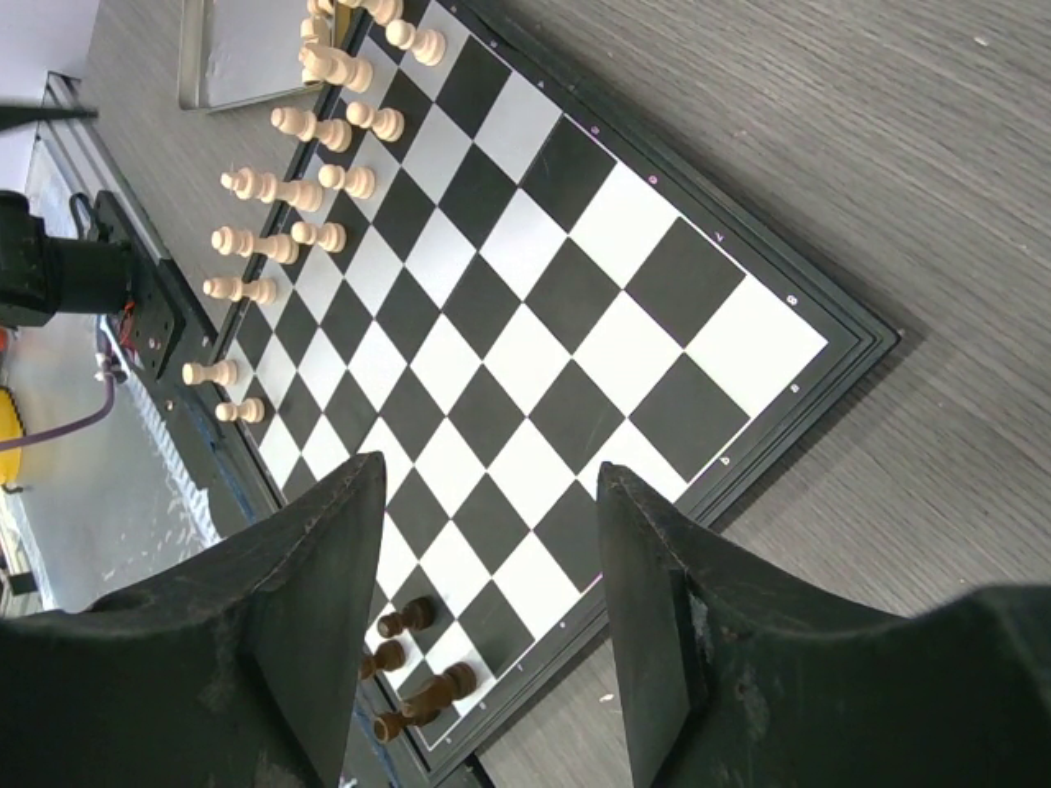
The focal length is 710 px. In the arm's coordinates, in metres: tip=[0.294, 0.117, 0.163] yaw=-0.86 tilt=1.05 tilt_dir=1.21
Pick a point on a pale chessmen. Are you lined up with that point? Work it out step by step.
Pale chessmen: pixel (371, 119)
Going straight down, the gripper lands at: (733, 441)
Error right in the picture ~ -0.175 m
Error up in the picture ~ 0.149 m
Picture right, in the arm's axes = (cos(yaw), sin(yaw)) = (cos(-0.86), sin(-0.86)) = (0.652, -0.758)
Picture up, in the arm's axes = (-sin(yaw), cos(yaw)) = (0.758, 0.652)
Move = error right * picture right + error up * picture up = -0.175 * (0.652, -0.758) + 0.149 * (0.758, 0.652) = (-0.001, 0.230) m
Target = tip + move = (0.294, 0.117) + (-0.001, 0.230) = (0.293, 0.347) m
Distance to move = sqrt((-0.001)**2 + 0.230**2) = 0.230 m
Lined up (within 0.02 m)? 0.230 >= 0.02, so no
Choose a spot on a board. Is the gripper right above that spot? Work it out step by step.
Board: pixel (560, 320)
Going straight down, the gripper lands at: (733, 441)
Error right in the picture ~ -0.075 m
Error up in the picture ~ 0.046 m
Picture right, in the arm's axes = (cos(yaw), sin(yaw)) = (cos(-0.86), sin(-0.86)) = (0.652, -0.758)
Picture up, in the arm's axes = (-sin(yaw), cos(yaw)) = (0.758, 0.652)
Move = error right * picture right + error up * picture up = -0.075 * (0.652, -0.758) + 0.046 * (0.758, 0.652) = (-0.014, 0.087) m
Target = tip + move = (0.294, 0.117) + (-0.014, 0.087) = (0.280, 0.204) m
Distance to move = sqrt((-0.014)**2 + 0.087**2) = 0.088 m
Lined up (within 0.02 m)? 0.088 >= 0.02, so no
